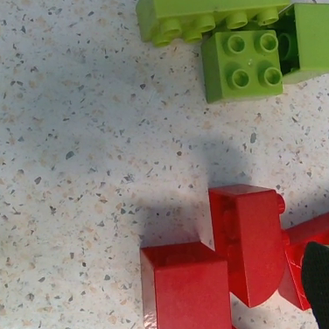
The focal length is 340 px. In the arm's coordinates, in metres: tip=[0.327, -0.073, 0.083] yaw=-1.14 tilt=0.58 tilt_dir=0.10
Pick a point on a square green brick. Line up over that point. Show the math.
Square green brick: at (242, 66)
Going straight down, the gripper lands at: (109, 219)
Gap right in the image: about 0.059 m
Gap up in the image: about 0.073 m
Image right, in the arm's axes = (cos(yaw), sin(yaw)) = (cos(-1.14), sin(-1.14)) = (0.418, -0.909)
Image up, in the arm's axes = (-sin(yaw), cos(yaw)) = (0.909, 0.418)
Move = gap right * image right + gap up * image up = 0.059 * (0.418, -0.909) + 0.073 * (0.909, 0.418) = (0.091, -0.023) m
Goal = tip + move = (0.327, -0.073) + (0.091, -0.023) = (0.418, -0.096) m
Distance to move = sqrt(0.091^2 + (-0.023)^2) = 0.094 m
Lined up before the move (within 0.02 m)? 0.094 >= 0.02, so no
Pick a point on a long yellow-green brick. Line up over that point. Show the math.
Long yellow-green brick: at (215, 2)
Going straight down, the gripper lands at: (109, 219)
Gap right in the image: about 0.040 m
Gap up in the image: about 0.097 m
Image right, in the arm's axes = (cos(yaw), sin(yaw)) = (cos(-1.14), sin(-1.14)) = (0.418, -0.909)
Image up, in the arm's axes = (-sin(yaw), cos(yaw)) = (0.909, 0.418)
Move = gap right * image right + gap up * image up = 0.040 * (0.418, -0.909) + 0.097 * (0.909, 0.418) = (0.105, 0.004) m
Goal = tip + move = (0.327, -0.073) + (0.105, 0.004) = (0.432, -0.069) m
Distance to move = sqrt(0.105^2 + 0.004^2) = 0.105 m
Lined up before the move (within 0.02 m)? 0.105 >= 0.02, so no
